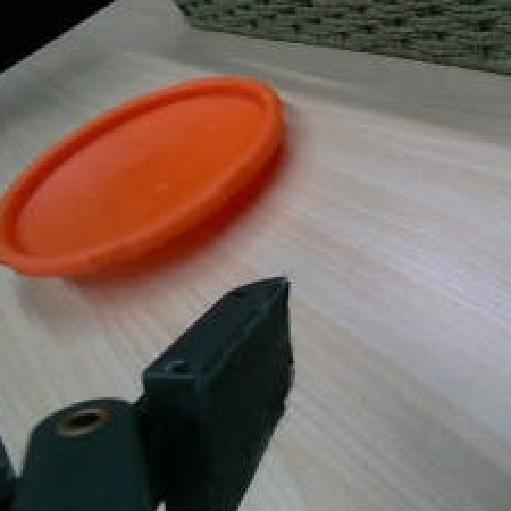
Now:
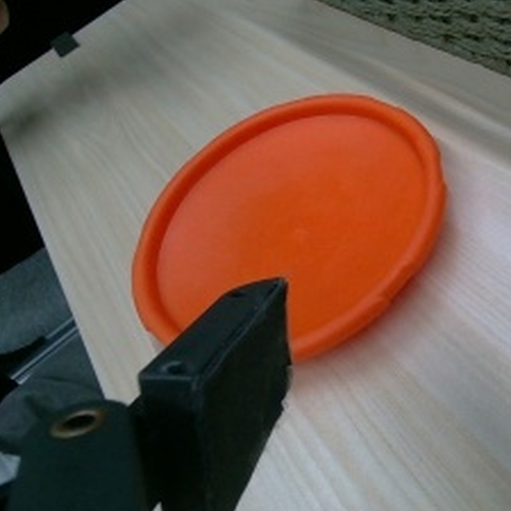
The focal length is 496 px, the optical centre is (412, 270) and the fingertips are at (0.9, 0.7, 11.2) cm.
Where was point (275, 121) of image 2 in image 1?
[147, 107]
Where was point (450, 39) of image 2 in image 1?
[299, 29]
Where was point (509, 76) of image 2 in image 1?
[347, 48]
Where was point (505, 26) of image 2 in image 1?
[330, 0]
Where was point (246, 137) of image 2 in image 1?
[118, 122]
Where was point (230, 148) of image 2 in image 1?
[101, 132]
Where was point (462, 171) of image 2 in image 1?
[303, 118]
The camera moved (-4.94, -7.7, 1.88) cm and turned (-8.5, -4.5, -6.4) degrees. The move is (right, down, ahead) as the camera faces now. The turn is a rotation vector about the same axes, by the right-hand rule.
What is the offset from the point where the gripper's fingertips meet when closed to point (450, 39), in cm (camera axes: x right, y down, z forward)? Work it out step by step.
Match in image 1: (299, 29)
Lens distortion: small
With the camera's turn undone = (299, 29) rotated by (8.5, 4.5, 6.4) degrees = (365, -76)
Parallax in y = -76 - 39 = -115 px
Pixels from centre = -76 - 270 = -346 px
Depth = (focal length * move down - pixels from centre * move ahead) / parallax = (496 * (-7.7) - (-346) * 1.88) / (-115) = (-3819.2 - (-650.48)) / (-115) = -3168.72 / (-115) = 27.6 cm
Right of the camera = (x - centre x) * depth / focal length = (450 - 412) * 27.6 / 496 = 2.1 cm
Down from the camera = (y - centre y) * depth / focal length = (39 - 270) * 27.6 / 496 = -12.9 cm
Offset = (right, down, depth) - fingertips = (2.1, -12.9, 27.6) - (0.9, 0.7, 11.2) = (1.2, -13.6, 16.4) cm
Would the fingertips close on that exact spot? no
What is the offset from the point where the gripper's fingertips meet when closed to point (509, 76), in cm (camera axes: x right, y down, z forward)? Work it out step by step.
Match in image 1: (347, 48)
Lens distortion: small
With the camera's turn undone = (347, 48) rotated by (8.5, 4.5, 6.4) degrees = (414, -50)
Parallax in y = -50 - 76 = -126 px
Pixels from centre = -50 - 270 = -320 px
Depth = (focal length * move down - pixels from centre * move ahead) / parallax = (496 * (-7.7) - (-320) * 1.88) / (-126) = (-3819.2 - (-601.6)) / (-126) = -3217.6 / (-126) = 25.5 cm
Right of the camera = (x - centre x) * depth / focal length = (509 - 412) * 25.5 / 496 = 5.0 cm
Down from the camera = (y - centre y) * depth / focal length = (76 - 270) * 25.5 / 496 = -10.0 cm
Offset = (right, down, depth) - fingertips = (5.0, -10.0, 25.5) - (0.9, 0.7, 11.2) = (4.1, -10.7, 14.3) cm
Would the fingertips close on that exact spot? no
